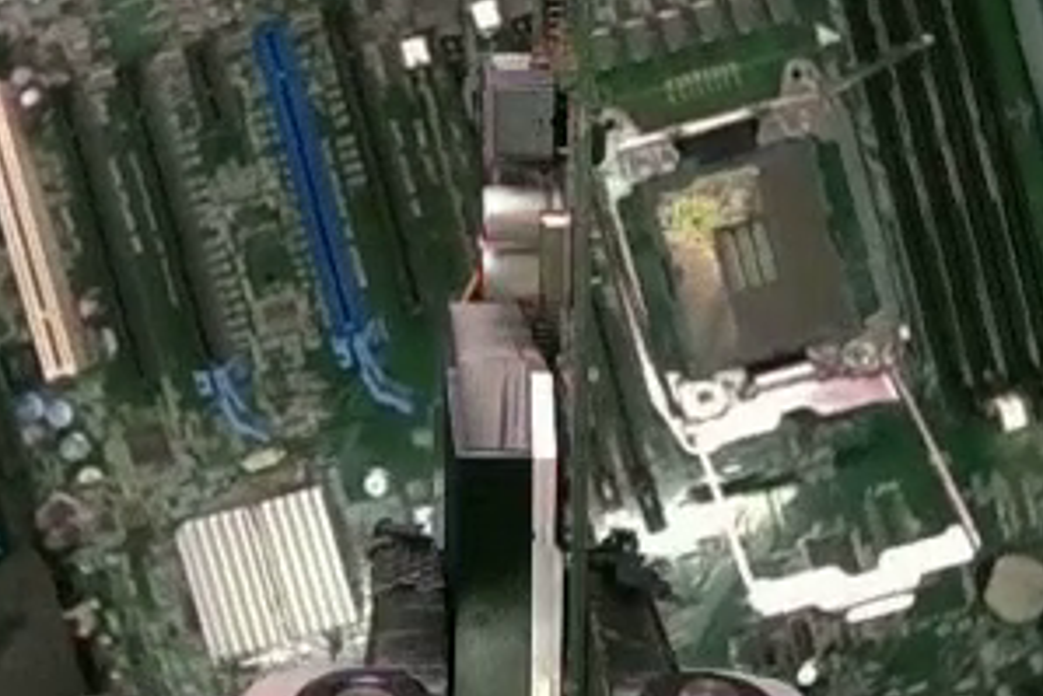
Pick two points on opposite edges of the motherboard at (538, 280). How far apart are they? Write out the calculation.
Physical size ≈ 30.6 cm
Endpoints: (12, 433), (1034, 137)
Size in pixels = √((1034 − 12)² + (433 − 137)²) = 1064 px
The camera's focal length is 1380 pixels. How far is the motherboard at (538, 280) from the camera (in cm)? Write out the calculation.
Depth = focal length × physical size / size in pixels = 1380 × 30.6 / 1064 = 39.7 cm
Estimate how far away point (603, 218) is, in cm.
39.7
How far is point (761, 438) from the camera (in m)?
0.398
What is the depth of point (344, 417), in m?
0.400
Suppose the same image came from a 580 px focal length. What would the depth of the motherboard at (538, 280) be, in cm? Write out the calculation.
Depth = focal length × physical size / size in pixels = 580 × 30.6 / 1064 = 16.7 cm
